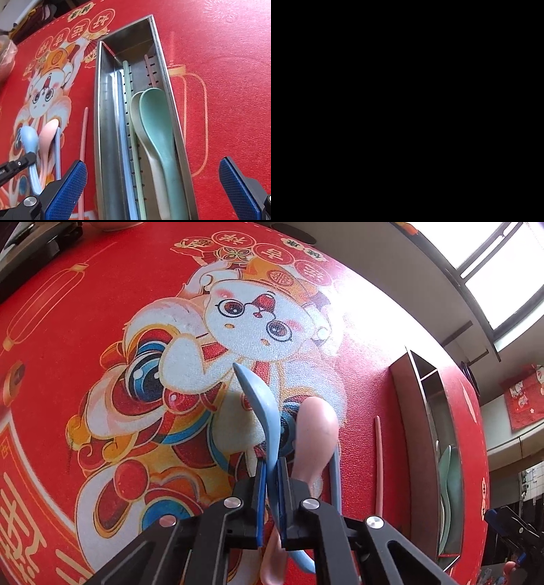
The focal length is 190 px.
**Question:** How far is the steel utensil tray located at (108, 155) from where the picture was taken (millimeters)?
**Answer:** 204

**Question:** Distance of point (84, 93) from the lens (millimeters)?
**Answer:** 306

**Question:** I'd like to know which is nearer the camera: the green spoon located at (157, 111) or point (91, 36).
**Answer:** green spoon located at (157, 111)

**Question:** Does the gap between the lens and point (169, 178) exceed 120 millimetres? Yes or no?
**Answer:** Yes.

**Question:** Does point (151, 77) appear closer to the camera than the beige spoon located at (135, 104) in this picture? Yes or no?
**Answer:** No.

